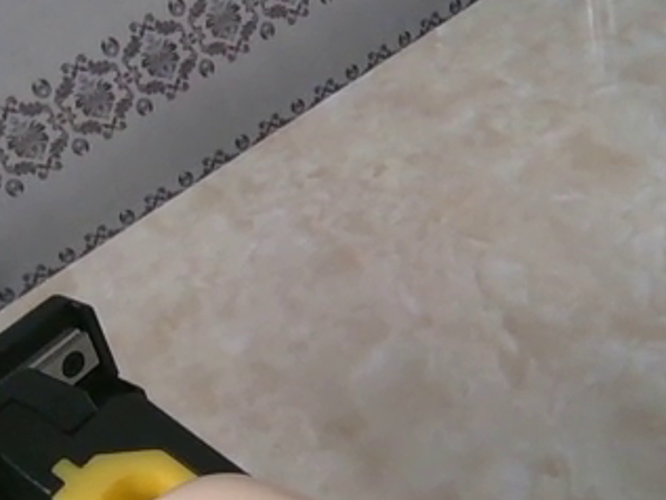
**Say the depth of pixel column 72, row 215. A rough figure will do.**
69 centimetres

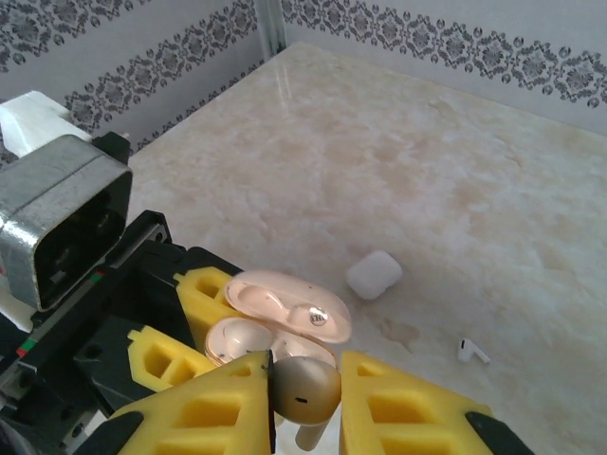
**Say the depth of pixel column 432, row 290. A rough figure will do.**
42 centimetres

